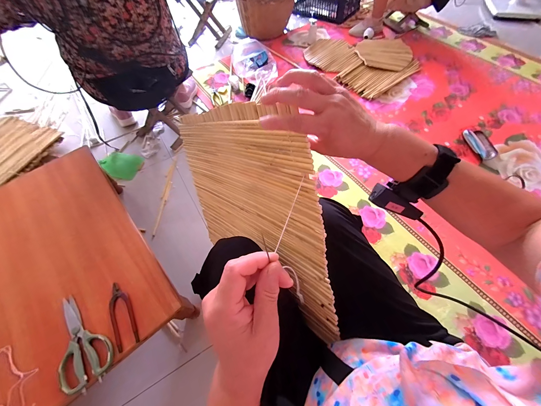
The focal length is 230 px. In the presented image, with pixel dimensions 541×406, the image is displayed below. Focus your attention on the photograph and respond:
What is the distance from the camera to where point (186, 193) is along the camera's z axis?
0.99 m

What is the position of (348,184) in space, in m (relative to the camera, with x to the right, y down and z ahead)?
(0.323, -0.075, 0.942)

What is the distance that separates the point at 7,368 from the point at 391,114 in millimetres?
1570

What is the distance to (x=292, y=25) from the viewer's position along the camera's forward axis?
71.38 inches

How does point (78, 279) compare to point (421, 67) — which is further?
point (421, 67)

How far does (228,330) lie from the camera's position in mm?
180

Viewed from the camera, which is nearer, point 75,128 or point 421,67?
point 75,128

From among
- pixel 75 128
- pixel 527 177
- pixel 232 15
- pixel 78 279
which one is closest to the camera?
pixel 78 279

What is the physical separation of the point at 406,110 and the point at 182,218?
1176 millimetres

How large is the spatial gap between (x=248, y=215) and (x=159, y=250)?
0.49 metres

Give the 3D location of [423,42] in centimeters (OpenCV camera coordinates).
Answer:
(93.7, -98.3, 139.1)

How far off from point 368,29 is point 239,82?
2.970 ft

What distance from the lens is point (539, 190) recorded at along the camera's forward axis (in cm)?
90.4

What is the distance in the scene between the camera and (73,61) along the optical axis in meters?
0.70

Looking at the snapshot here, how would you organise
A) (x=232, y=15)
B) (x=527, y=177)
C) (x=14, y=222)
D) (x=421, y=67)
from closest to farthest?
(x=14, y=222) → (x=527, y=177) → (x=421, y=67) → (x=232, y=15)

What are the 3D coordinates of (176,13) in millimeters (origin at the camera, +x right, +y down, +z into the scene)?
(-699, -1406, 1688)

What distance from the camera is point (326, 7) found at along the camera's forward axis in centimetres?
158.1

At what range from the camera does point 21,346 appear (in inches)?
20.61

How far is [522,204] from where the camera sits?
255 millimetres

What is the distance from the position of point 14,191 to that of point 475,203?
3.695 ft

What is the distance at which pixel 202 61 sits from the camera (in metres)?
1.49

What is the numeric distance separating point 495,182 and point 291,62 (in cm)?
139.8

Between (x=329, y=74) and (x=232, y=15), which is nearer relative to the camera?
(x=329, y=74)
